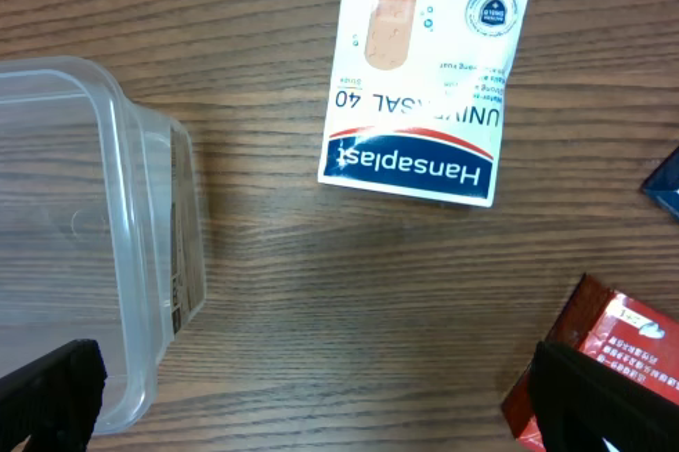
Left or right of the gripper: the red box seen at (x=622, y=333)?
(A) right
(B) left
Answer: (A) right
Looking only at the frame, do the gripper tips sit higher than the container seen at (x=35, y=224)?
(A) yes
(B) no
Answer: (B) no
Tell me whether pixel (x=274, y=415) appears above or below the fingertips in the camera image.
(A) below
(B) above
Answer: (A) below
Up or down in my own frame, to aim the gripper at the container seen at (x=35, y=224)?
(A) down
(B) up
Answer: (A) down
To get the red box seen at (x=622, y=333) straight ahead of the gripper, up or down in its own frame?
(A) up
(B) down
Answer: (B) down
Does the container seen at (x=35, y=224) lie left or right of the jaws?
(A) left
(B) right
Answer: (A) left
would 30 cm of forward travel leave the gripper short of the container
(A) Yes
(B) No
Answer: (B) No
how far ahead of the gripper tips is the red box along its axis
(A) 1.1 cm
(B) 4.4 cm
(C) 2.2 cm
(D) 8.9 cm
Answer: (D) 8.9 cm
